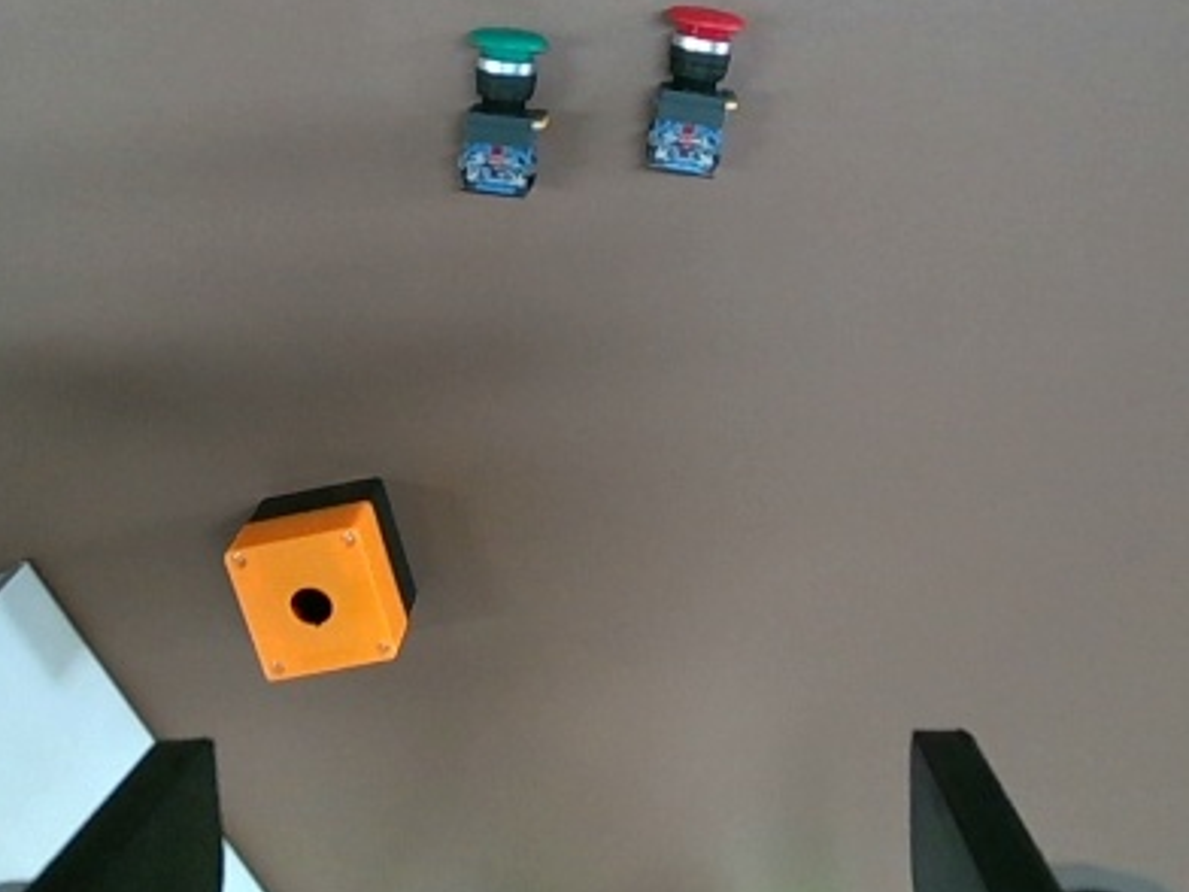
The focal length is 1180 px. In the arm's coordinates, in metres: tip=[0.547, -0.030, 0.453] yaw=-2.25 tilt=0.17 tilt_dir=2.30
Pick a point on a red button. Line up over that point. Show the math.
Red button: pixel (714, 25)
Spot straight below the gripper: (637, 194)
Error right in the image: about 0.038 m
Error up in the image: about 0.086 m
Image right, in the arm's axes = (cos(yaw), sin(yaw)) = (cos(-2.25), sin(-2.25)) = (-0.628, -0.778)
Image up, in the arm's axes = (-sin(yaw), cos(yaw)) = (0.778, -0.628)
Move = error right * image right + error up * image up = 0.038 * (-0.628, -0.778) + 0.086 * (0.778, -0.628) = (0.043, -0.084) m
Goal = tip + move = (0.547, -0.030) + (0.043, -0.084) = (0.590, -0.114) m
Length of the move = sqrt(0.043^2 + (-0.084)^2) = 0.094 m
Already lined up (within 0.02 m)? 0.094 >= 0.02, so no
